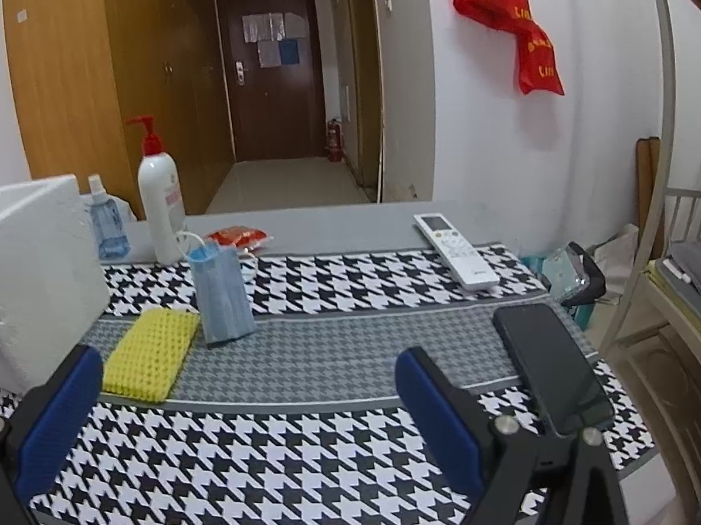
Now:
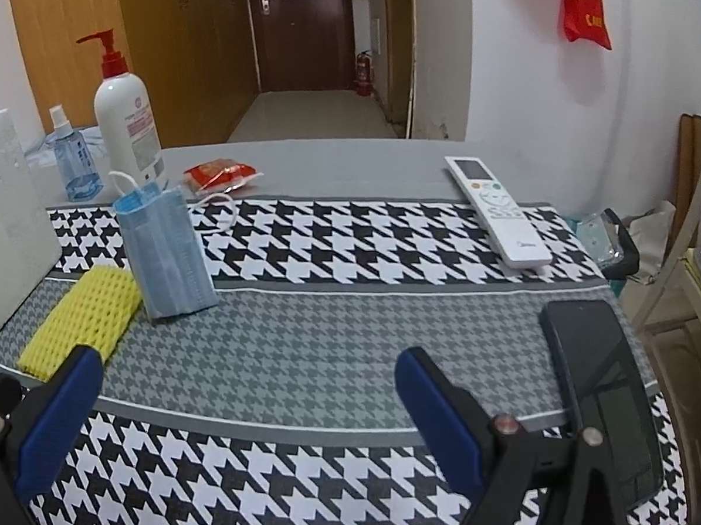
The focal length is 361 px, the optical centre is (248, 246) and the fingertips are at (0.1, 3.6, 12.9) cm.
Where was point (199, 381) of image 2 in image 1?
[254, 381]
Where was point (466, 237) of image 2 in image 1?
[432, 273]
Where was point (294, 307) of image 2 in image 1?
[313, 329]
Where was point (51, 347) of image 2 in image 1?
[128, 367]
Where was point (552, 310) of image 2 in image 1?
[501, 314]
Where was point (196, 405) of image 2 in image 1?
[255, 396]
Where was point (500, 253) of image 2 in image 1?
[459, 281]
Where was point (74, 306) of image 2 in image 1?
[141, 337]
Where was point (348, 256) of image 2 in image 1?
[346, 293]
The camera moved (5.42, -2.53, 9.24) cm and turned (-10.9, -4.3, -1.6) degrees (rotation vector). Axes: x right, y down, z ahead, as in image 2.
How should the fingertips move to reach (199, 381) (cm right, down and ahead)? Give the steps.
Match in image 1: (254, 381)
Lens distortion: small
Without the rotation = (254, 381) rotated by (10.9, 4.3, 1.6) degrees = (278, 308)
Parallax in x = 278 - 199 = 79 px
Pixels from centre = 278 - 248 = 30 px
Depth = (focal length * move right - pixels from centre * move ahead) / parallax = (361 * 5.42 - 30 * 9.24) / 79 = (1956.62 - 277.2) / 79 = 1679.42 / 79 = 21.3 cm
Right of the camera: about -3.1 cm
Down from the camera: about 8.5 cm
From the fingertips = (right, down, depth) - fingertips = (-3.1, 8.5, 21.3) - (0.1, 3.6, 12.9) = (-3.2, 4.9, 8.4) cm
Would closing now pinch that exact spot? no
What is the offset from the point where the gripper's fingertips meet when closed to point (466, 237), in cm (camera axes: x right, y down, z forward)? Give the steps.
Match in image 1: (432, 273)
Lens distortion: too large to triangulate
Depth: about 27.7 cm
Right of the camera: about 19.3 cm
Down from the camera: about -0.8 cm
From the fingertips = (right, down, depth) - fingertips = (19.3, -0.8, 27.7) - (0.1, 3.6, 12.9) = (19.2, -4.4, 14.8) cm
Would closing now pinch that exact spot? no
